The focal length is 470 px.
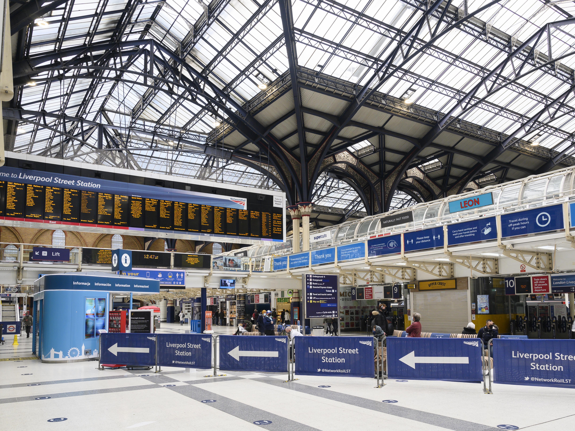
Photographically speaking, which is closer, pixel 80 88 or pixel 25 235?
pixel 80 88

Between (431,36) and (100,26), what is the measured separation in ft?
54.1

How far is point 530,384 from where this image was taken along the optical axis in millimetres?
9044

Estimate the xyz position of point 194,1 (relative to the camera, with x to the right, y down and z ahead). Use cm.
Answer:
(-451, -1043, 2314)

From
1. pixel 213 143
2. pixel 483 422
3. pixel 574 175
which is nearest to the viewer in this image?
pixel 483 422

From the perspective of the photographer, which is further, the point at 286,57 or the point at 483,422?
the point at 286,57

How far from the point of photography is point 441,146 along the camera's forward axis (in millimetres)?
35844

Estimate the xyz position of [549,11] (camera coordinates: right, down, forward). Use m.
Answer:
(13.96, -10.90, 24.92)

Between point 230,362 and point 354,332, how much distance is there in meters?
23.1

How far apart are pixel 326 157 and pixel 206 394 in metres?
28.1

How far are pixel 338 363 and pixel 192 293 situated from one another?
30.4 meters

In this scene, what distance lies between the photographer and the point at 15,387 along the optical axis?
35.5ft

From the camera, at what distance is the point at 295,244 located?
33902 mm

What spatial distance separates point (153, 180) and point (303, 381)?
12.8m

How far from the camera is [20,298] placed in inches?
2530

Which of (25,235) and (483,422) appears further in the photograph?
(25,235)

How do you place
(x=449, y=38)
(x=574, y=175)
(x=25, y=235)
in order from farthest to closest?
(x=25, y=235) → (x=449, y=38) → (x=574, y=175)

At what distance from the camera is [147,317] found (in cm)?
1614

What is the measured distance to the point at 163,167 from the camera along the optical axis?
136ft

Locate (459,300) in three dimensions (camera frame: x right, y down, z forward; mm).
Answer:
(7897, 3934, 21587)

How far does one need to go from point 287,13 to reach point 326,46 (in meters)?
3.83

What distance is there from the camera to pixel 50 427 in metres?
6.94

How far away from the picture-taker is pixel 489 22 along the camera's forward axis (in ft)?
82.9
